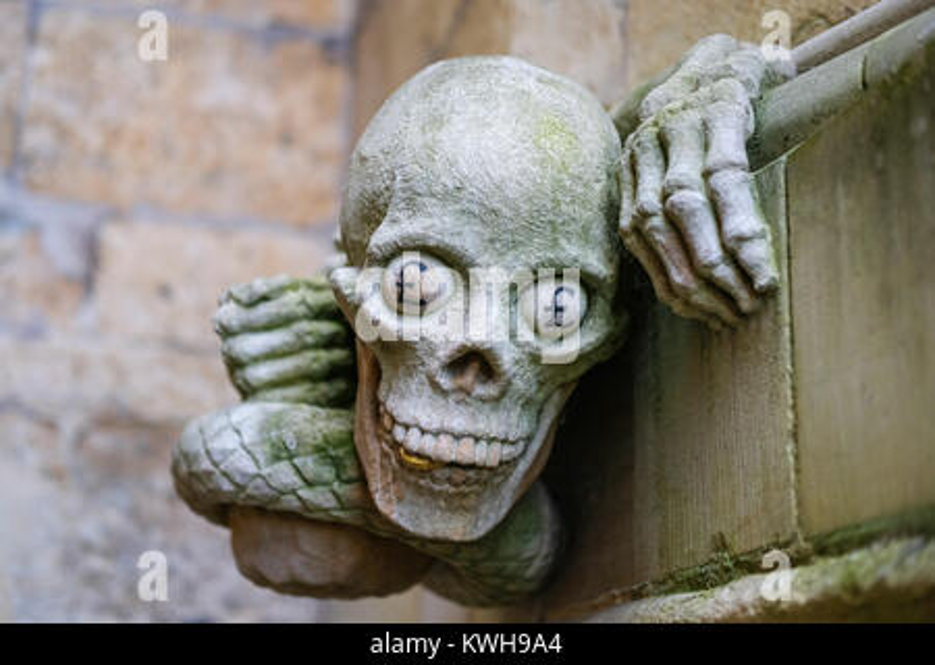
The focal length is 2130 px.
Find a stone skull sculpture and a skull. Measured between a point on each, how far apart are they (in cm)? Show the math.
Stone skull sculpture: at (468, 321), depth ≈ 120.9 cm
Skull: at (431, 302), depth ≈ 121.6 cm
Difference in the image plane ≈ 2.4 cm
Depth difference = 121.6 - 120.9 = 0.7 cm
Straight-line distance = √(difference in the image plane² + depth difference²) = √(2.4² + 0.7²) = 2.5 cm
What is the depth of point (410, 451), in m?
1.233
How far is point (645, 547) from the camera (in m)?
1.318
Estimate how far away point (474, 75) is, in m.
1.268
